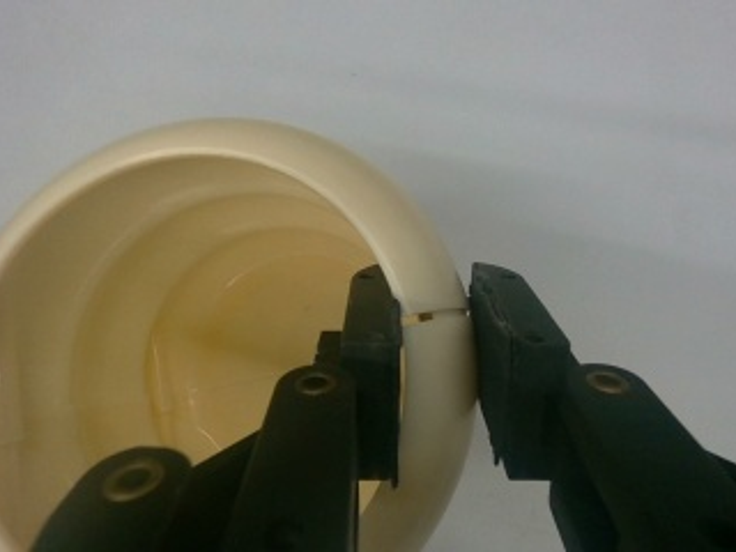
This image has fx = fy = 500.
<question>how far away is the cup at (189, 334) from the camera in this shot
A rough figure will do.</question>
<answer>16 centimeters</answer>
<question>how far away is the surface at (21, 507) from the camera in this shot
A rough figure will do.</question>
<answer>11 centimeters</answer>
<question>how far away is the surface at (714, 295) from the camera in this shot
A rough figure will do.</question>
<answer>18 centimeters</answer>
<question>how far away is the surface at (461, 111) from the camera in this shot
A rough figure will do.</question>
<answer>21 centimeters</answer>
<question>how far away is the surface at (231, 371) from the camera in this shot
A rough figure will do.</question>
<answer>17 centimeters</answer>
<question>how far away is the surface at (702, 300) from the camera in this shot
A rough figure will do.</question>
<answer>18 centimeters</answer>
